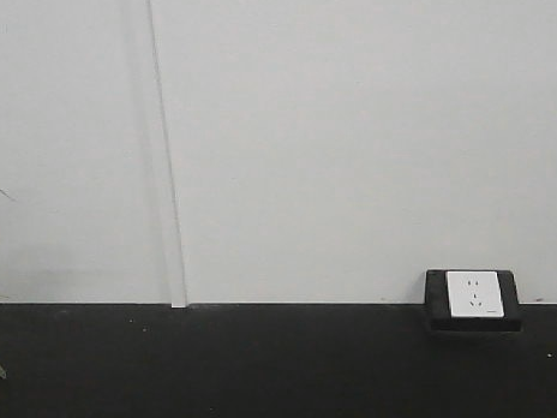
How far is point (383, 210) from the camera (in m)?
0.982
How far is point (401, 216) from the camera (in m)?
0.984
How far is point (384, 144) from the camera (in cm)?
93.7
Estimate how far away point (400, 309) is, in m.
1.042
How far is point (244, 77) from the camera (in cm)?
89.3
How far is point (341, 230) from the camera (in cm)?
99.8
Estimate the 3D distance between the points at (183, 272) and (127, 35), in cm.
38.3
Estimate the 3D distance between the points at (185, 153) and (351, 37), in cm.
31.3
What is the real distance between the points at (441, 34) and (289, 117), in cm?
25.6
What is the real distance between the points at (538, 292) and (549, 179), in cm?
20.7
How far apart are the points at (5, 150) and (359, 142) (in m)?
0.564
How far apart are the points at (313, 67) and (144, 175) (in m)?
0.325
